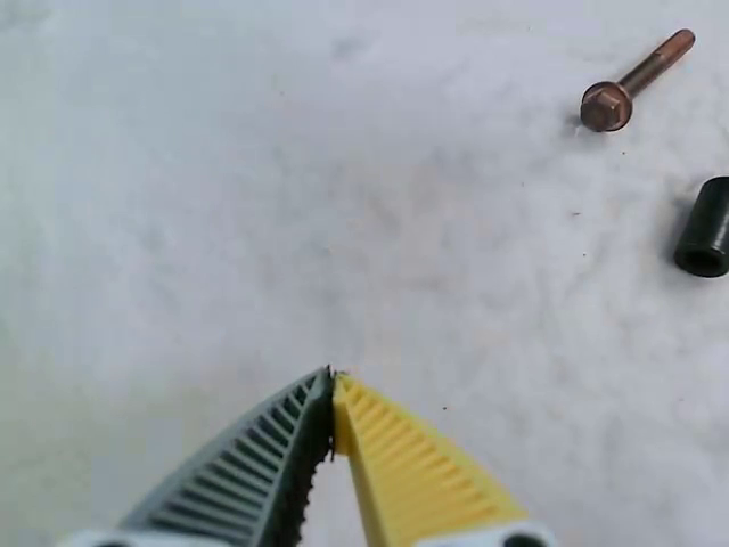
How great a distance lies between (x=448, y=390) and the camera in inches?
6.44

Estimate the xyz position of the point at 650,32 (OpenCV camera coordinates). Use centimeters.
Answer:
(12.6, -10.8, 22.9)

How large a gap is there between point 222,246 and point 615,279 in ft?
0.455

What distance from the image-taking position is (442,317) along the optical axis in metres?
0.173

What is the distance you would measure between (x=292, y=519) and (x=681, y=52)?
23.5cm

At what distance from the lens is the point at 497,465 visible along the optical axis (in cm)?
15.5

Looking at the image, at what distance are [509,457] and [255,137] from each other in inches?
5.78

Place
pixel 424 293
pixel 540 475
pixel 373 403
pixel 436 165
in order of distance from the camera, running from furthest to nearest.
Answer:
pixel 436 165, pixel 424 293, pixel 540 475, pixel 373 403

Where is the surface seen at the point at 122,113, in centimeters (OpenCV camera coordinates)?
(-9.8, -6.4, 20.6)

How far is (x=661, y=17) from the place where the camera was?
233mm

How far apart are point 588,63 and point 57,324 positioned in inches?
9.03

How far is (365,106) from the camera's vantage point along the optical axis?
209 mm

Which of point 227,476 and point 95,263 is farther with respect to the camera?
point 95,263

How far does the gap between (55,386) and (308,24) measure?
0.174 m

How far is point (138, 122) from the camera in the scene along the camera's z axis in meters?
0.204

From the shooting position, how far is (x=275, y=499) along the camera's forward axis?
0.083m

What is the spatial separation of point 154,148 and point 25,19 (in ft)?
0.322

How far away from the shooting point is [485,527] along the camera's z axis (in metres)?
0.079

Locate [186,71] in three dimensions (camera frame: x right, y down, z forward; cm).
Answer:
(-7.5, -8.5, 21.5)

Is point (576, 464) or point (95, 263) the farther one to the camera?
point (95, 263)

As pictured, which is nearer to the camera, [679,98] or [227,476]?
[227,476]

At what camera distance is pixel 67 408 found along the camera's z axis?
0.160 meters

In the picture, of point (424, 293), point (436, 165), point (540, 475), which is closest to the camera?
point (540, 475)
